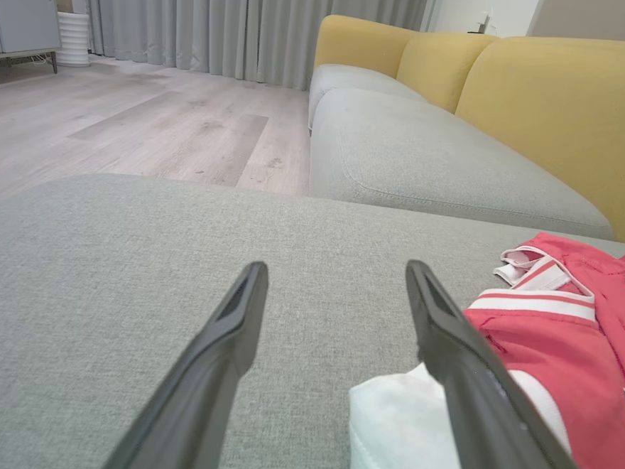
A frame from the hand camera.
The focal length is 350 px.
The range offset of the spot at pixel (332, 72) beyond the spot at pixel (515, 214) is 5 ft.
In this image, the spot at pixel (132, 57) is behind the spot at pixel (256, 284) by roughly 11 ft.
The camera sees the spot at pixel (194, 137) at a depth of 6 ft.
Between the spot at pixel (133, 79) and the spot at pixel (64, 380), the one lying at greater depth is the spot at pixel (133, 79).
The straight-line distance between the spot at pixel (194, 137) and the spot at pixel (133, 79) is 5 ft.
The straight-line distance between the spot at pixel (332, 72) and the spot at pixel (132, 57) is 8 ft.
